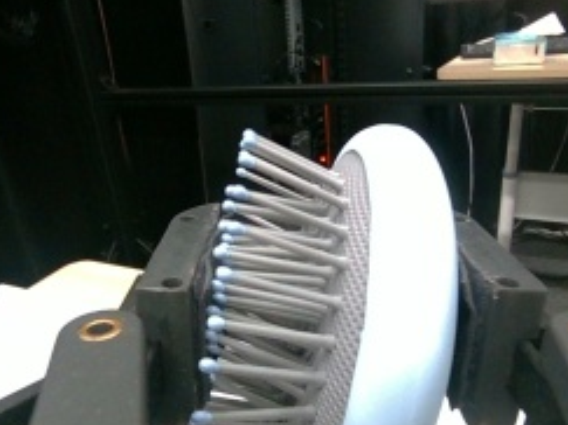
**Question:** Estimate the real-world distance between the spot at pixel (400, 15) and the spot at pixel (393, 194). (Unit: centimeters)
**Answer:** In the real scene, the spot at pixel (400, 15) and the spot at pixel (393, 194) are separated by 151.0 centimeters, point to point.

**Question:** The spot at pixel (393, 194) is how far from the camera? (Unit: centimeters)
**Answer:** Relative to the camera, the spot at pixel (393, 194) sits at a depth of 8.2 centimeters.

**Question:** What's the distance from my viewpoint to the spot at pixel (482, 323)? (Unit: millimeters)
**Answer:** Seen from the camera, the spot at pixel (482, 323) lies at a depth of 75 millimeters.

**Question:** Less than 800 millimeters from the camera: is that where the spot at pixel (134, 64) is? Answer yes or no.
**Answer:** no

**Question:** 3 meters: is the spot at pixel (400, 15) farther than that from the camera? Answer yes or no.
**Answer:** no

